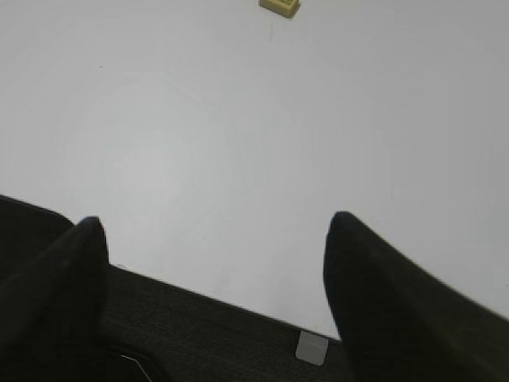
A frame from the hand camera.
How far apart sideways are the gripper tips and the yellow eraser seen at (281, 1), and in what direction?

6.2 cm to the right.

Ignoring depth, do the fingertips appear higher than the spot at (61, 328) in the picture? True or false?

True.

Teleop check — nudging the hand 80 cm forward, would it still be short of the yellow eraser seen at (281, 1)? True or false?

False.

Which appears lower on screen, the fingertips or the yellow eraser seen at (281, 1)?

The fingertips.

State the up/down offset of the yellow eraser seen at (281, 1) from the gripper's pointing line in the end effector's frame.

3.6 cm up.

